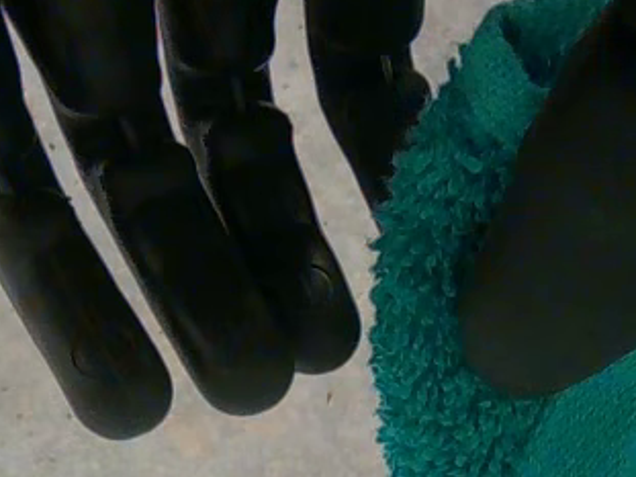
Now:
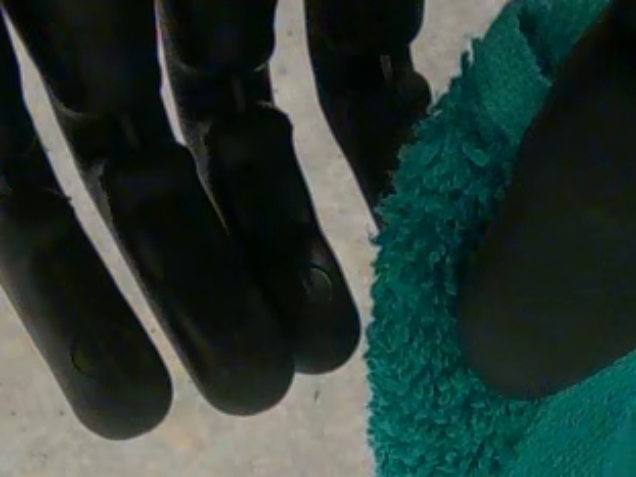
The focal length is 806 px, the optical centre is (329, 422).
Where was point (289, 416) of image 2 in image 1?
[301, 419]
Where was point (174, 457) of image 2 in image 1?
[184, 461]
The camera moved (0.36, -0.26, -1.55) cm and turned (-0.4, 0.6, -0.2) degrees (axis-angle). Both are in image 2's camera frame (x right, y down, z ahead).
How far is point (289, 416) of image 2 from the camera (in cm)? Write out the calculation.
In image 1: (301, 419)
Lens distortion: small
Without the rotation = (301, 419) rotated by (0.4, -0.6, 0.2) degrees = (293, 413)
Shift in x = 293 - 289 = 4 px, too small to triangulate
Depth by eye: about 64.7 cm
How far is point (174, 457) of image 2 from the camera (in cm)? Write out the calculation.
In image 1: (184, 461)
Lens distortion: small
Without the rotation = (184, 461) rotated by (0.4, -0.6, 0.2) degrees = (175, 455)
Shift in y = 455 - 457 = -2 px, too small to triangulate
Depth by eye: about 63.6 cm
